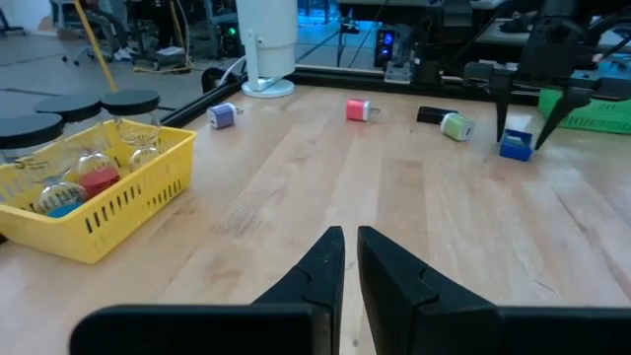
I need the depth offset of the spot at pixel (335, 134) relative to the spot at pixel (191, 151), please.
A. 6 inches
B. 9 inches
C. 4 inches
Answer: A. 6 inches
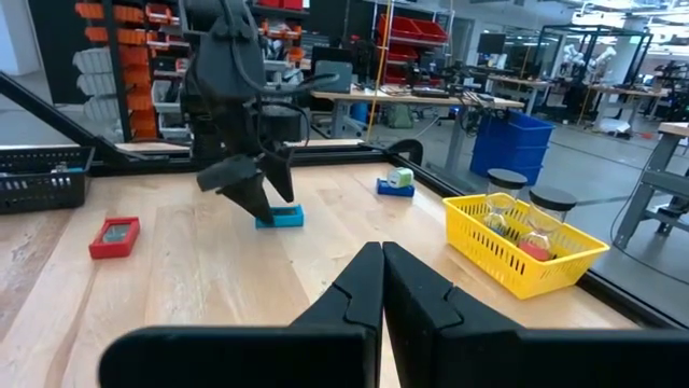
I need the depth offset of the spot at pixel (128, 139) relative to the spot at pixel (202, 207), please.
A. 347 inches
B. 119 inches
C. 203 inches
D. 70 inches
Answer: D. 70 inches
